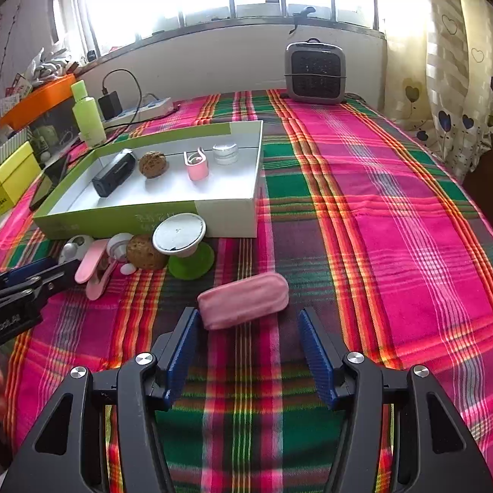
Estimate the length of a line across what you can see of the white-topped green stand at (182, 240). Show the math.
True span ≈ 4.4 cm
Edge pixels: (170, 216), (200, 276)
Span in pixels = √((200 − 170)² + (276 − 216)²) = 67 px
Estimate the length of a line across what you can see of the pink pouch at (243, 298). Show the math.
True span ≈ 2.3 cm
Edge pixels: (237, 280), (251, 321)
Span in pixels = √((251 − 237)² + (321 − 280)²) = 43 px
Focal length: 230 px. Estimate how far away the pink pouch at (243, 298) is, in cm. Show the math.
Depth = focal length × true span / span in pixels = 230 × 2.3 / 43 = 12.3 cm
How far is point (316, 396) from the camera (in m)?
0.098
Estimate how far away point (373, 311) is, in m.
0.123
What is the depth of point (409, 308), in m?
0.119
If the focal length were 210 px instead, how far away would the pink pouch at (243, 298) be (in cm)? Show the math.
Depth = focal length × true span / span in pixels = 210 × 2.3 / 43 = 11.2 cm
